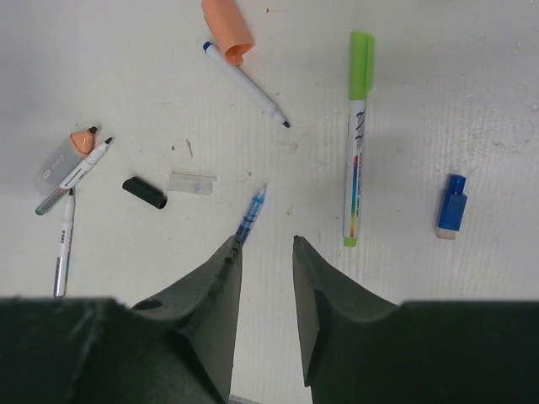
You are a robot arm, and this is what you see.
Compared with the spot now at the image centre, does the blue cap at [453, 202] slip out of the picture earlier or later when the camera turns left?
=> earlier
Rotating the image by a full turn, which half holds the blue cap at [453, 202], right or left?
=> right
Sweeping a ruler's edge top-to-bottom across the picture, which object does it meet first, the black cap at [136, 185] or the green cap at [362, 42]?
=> the green cap
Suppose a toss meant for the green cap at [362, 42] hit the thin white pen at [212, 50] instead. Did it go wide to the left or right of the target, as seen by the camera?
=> left
